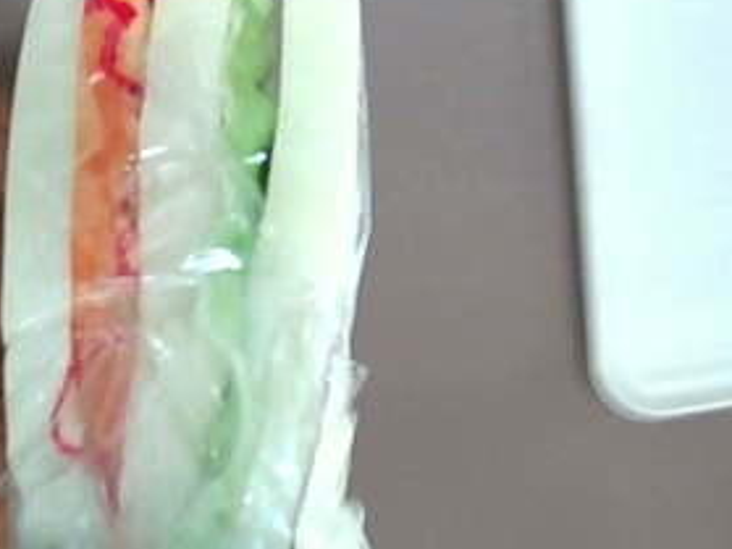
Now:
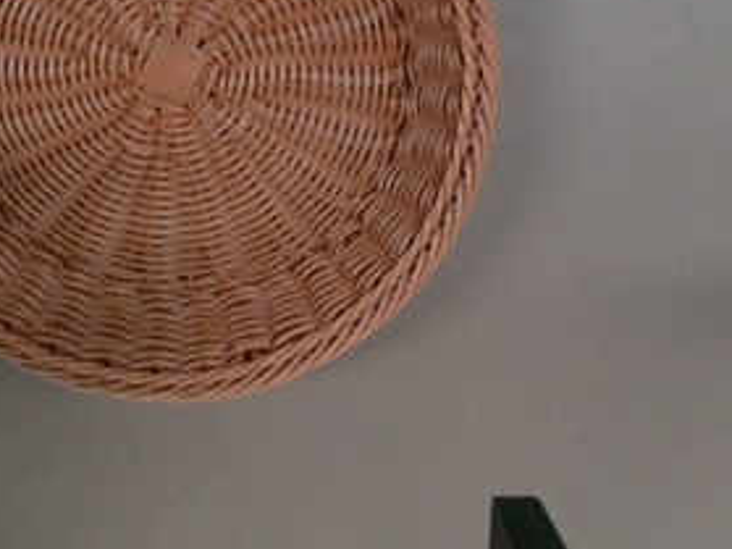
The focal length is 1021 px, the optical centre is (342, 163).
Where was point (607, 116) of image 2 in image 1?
hidden
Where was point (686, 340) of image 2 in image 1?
[386, 484]
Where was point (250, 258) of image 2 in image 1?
out of view
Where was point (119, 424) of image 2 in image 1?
out of view
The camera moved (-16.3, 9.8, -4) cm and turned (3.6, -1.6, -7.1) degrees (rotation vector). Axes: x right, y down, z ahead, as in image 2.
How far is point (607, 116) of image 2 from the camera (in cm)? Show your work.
Same point in image 1: hidden, so can't triangulate
Depth by eye: about 50.3 cm
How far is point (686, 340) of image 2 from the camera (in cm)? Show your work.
Same point in image 1: (386, 484)
Lens distortion: small
With the camera's turn undone = (386, 484) rotated by (-3.6, 1.6, 7.1) degrees = (371, 561)
Disparity in x = 371 - 686 = -315 px
Pixels from centre = 371 - 342 = 29 px
Depth = (focal length * move right - pixels from centre * move ahead) / disparity = (1021 * (-16.3) - 29 * (-4)) / (-315) = (-16642.3 - (-116)) / (-315) = -16526.3 / (-315) = 52.5 cm
